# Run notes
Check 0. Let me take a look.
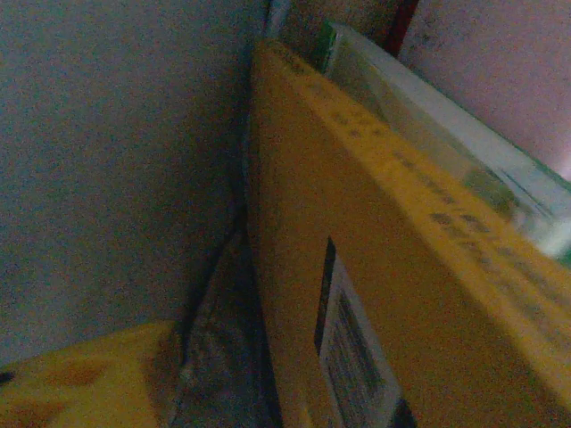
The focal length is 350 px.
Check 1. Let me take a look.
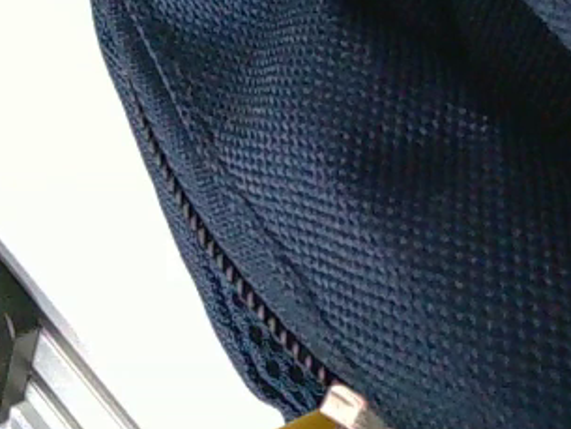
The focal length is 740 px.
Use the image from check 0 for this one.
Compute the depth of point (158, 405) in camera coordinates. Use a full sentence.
Point (158, 405) appears at a camera distance of 82 millimetres.
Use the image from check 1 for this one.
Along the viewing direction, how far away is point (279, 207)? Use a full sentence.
The camera is separated from point (279, 207) by 69 millimetres.
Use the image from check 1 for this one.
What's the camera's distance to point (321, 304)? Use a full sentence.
In camera coordinates, point (321, 304) has a depth of 67 millimetres.
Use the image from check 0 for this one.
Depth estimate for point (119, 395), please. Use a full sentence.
The distance from the camera to point (119, 395) is 64 millimetres.
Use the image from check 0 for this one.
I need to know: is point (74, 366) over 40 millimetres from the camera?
yep
